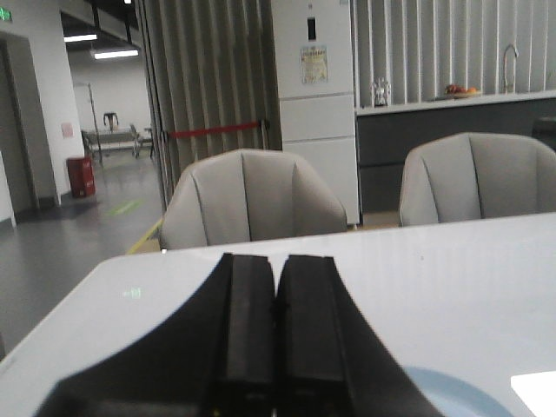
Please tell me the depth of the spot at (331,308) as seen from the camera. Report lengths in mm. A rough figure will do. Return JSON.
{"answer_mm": 90}
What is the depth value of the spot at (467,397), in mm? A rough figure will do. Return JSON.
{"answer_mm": 402}
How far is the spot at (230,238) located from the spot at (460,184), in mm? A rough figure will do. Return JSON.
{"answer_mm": 627}
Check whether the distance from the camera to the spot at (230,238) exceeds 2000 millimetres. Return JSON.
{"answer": false}
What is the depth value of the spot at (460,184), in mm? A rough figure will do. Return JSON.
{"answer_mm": 1116}
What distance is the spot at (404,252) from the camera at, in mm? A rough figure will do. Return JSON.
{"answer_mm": 785}
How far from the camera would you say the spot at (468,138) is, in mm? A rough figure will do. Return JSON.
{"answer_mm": 1159}
